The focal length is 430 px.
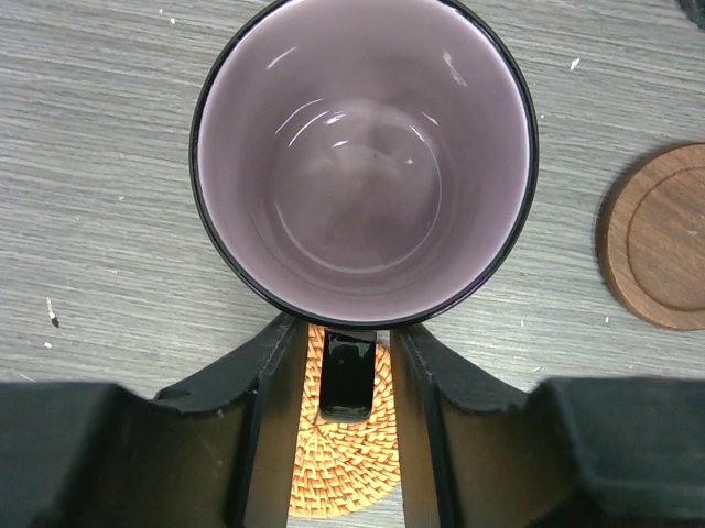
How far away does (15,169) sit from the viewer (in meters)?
0.195

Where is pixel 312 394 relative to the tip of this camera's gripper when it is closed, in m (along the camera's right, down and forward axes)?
(-0.017, 0.044, 0.054)

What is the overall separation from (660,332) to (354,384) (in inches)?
6.93

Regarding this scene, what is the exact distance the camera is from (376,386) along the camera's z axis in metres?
0.204

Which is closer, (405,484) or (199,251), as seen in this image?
(405,484)

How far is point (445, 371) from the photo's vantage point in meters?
0.089

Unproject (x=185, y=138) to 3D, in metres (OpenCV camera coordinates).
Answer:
(-0.077, -0.059, 0.196)

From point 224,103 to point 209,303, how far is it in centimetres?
11.5

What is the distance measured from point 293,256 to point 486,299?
0.111 metres

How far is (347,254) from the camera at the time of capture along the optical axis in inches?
5.54

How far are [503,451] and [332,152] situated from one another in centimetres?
11.2

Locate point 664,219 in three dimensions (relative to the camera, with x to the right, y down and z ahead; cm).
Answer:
(14.7, -2.2, 20.1)

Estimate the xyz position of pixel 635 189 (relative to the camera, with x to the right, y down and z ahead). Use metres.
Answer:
(0.131, -0.035, 0.198)

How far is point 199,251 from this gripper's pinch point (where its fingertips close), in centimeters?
9.0

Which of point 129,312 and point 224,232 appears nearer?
point 224,232

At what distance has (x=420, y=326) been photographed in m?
0.123

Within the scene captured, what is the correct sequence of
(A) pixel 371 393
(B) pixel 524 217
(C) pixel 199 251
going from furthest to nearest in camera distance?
(C) pixel 199 251 → (A) pixel 371 393 → (B) pixel 524 217

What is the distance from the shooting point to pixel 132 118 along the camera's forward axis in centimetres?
19.5

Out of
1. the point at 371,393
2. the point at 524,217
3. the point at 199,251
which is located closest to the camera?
the point at 524,217

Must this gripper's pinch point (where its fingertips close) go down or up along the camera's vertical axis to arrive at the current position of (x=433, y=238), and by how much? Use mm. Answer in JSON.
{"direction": "up", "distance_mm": 26}

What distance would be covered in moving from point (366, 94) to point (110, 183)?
0.133 m

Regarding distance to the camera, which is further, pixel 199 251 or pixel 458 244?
pixel 199 251

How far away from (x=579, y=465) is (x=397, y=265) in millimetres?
105

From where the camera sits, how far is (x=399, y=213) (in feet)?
0.466

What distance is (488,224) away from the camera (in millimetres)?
112

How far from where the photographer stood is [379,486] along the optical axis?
0.209 metres

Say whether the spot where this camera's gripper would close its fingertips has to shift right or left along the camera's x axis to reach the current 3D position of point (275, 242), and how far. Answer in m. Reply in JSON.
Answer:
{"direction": "left", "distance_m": 0.022}
